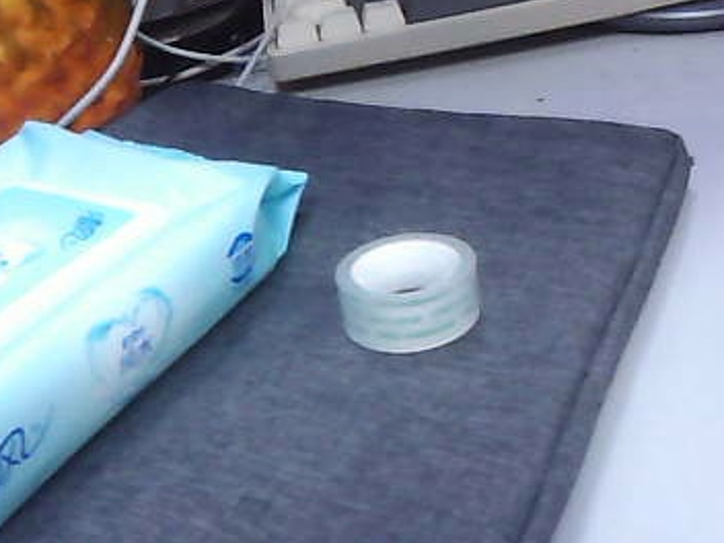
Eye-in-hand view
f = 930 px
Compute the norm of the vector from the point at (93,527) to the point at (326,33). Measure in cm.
33.0
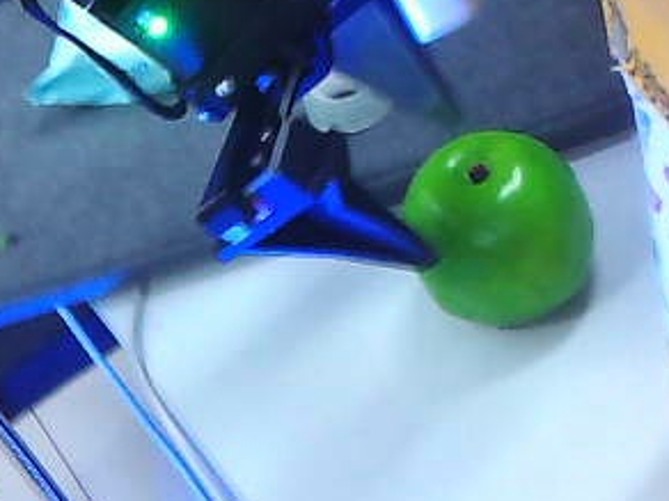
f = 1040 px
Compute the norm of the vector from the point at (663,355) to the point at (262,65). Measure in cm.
19.6
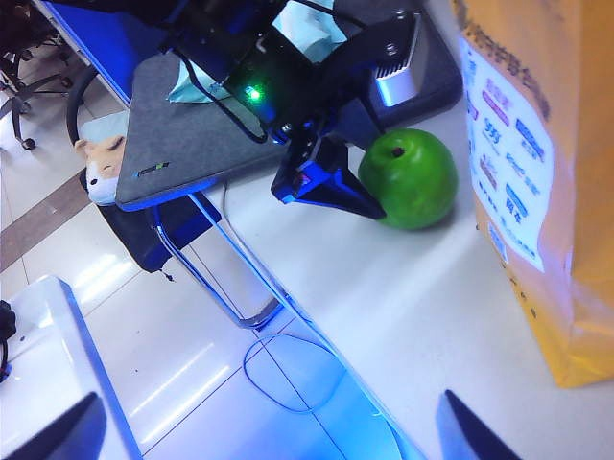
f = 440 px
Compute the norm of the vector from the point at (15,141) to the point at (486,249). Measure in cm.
317.6
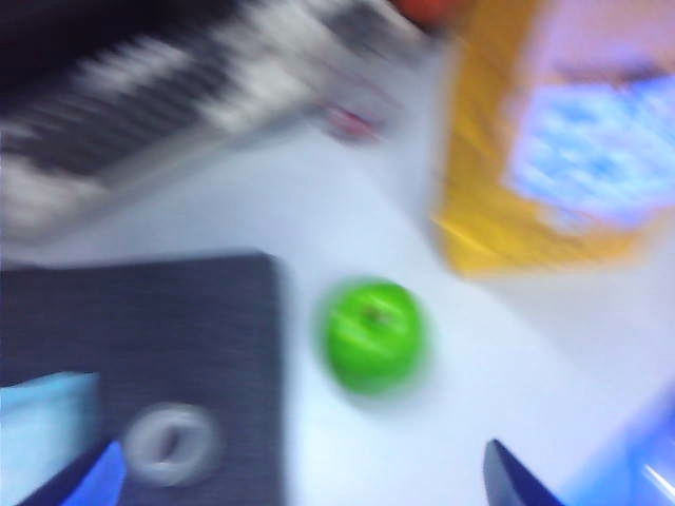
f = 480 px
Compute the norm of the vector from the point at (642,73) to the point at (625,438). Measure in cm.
23.7
